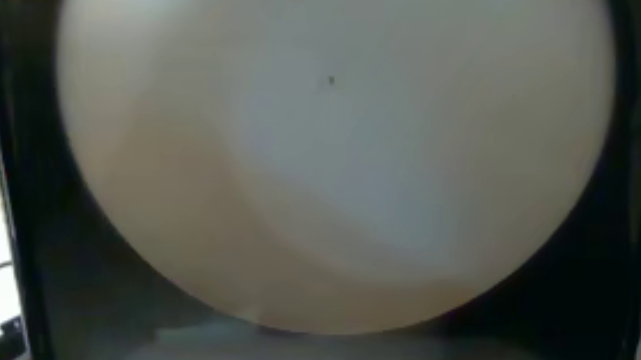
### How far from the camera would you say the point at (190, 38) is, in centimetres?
Estimated at 7.5 cm.

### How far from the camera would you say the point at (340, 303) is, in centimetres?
The depth is 8.6 cm.

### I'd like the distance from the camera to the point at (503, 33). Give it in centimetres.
Roughly 7.3 cm from the viewpoint.

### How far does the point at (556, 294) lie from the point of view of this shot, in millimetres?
Around 86 mm.

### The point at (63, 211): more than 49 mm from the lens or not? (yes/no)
Yes.

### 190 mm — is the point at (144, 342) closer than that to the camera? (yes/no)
Yes.

